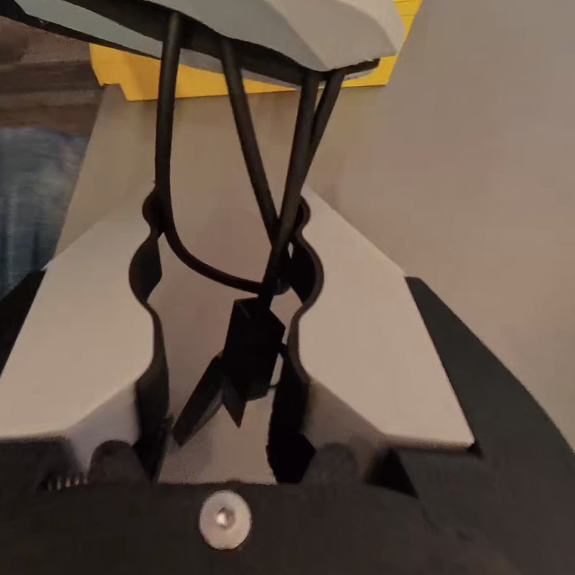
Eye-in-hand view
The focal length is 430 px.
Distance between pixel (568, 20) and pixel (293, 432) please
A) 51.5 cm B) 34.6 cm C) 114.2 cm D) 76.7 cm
A)
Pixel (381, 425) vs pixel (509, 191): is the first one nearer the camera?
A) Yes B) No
A)
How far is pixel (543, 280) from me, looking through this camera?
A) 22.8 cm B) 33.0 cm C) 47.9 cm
B)
